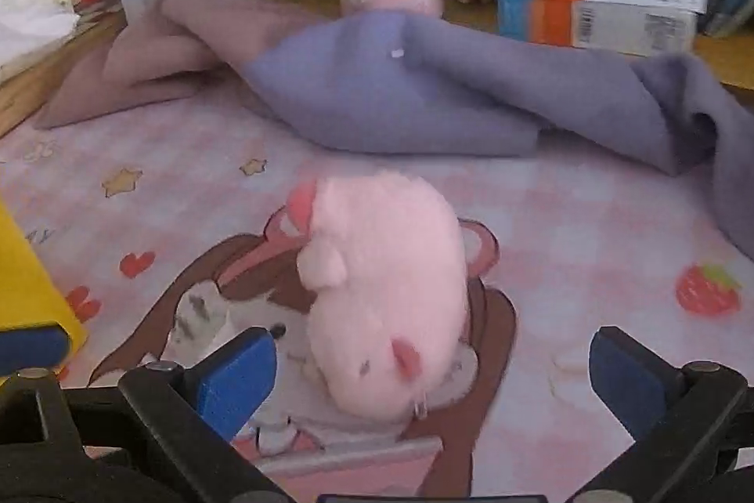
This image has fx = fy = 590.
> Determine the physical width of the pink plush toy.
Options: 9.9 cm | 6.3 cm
6.3 cm
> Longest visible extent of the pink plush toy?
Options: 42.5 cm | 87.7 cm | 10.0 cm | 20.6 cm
10.0 cm
